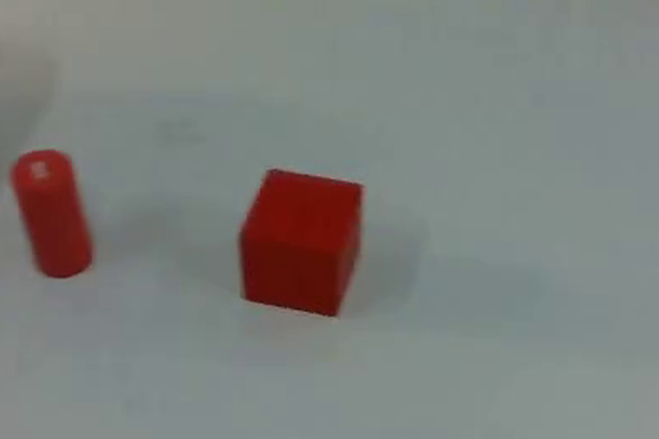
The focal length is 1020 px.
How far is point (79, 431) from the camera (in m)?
0.46
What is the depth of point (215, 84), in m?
0.62
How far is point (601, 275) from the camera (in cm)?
52.4
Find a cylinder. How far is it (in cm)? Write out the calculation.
Pixel: (51, 215)
Endpoints: (34, 151), (72, 275)
Size in pixels = √((72 - 34)² + (275 - 151)²) = 130 px
Actual size ≈ 6.5 cm
Distance from the camera = focal length · actual size / size in pixels = 1020 · 6.5 / 130 = 51.0 cm
